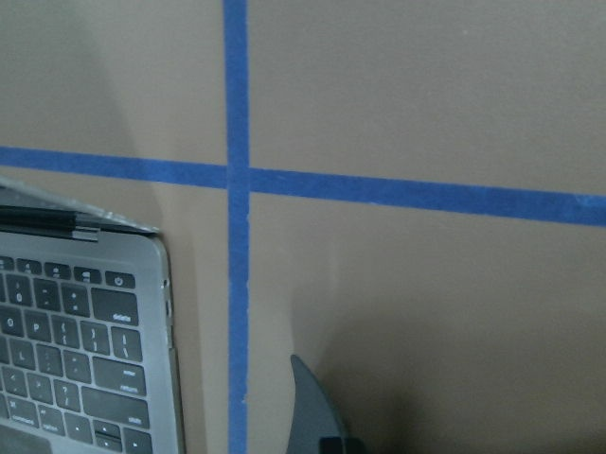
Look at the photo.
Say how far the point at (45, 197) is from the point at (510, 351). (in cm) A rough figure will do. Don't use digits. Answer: Twenty-two centimetres.
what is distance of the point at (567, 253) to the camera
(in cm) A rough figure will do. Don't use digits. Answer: Fourteen centimetres.
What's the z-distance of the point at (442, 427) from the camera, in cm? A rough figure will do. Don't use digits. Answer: Seventeen centimetres.
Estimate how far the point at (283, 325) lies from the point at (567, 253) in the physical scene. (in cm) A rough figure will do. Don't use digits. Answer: Eleven centimetres.
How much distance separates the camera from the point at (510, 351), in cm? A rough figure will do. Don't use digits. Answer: Sixteen centimetres.
